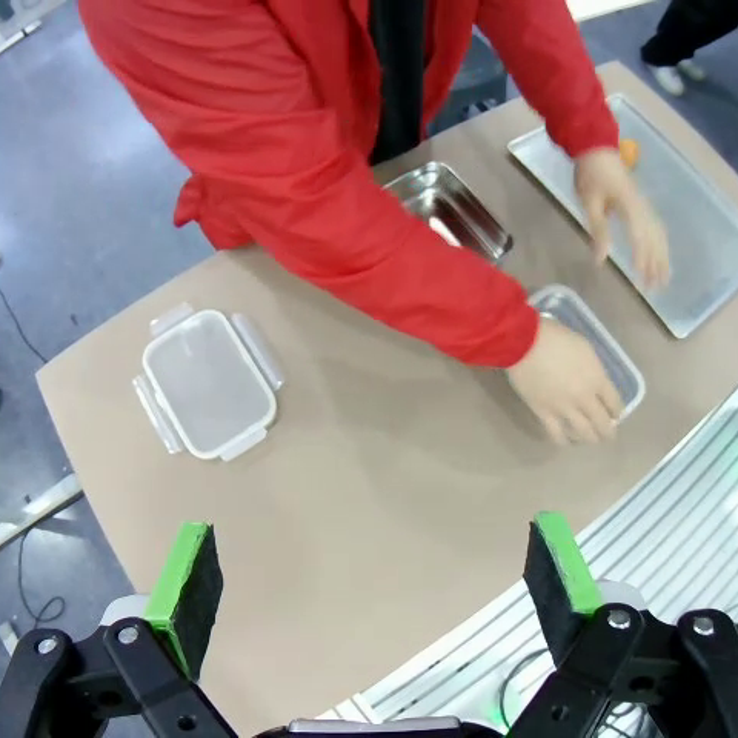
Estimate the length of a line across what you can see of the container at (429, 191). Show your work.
Actual size: about 17.8 cm
Edges: (411, 171), (499, 259)
Size in the image = sqrt((499 - 411)^2 + (259 - 171)^2) = 124 px
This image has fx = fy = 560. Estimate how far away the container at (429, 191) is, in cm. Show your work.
Distance from the camera = focal length * actual size / size in the image = 560 * 17.8 / 124 = 80.4 cm
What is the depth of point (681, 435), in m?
0.691
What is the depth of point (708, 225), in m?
0.803
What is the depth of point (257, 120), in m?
0.412
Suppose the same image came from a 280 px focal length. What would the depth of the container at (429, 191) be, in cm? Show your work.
Distance from the camera = focal length * actual size / size in the image = 280 * 17.8 / 124 = 40.2 cm
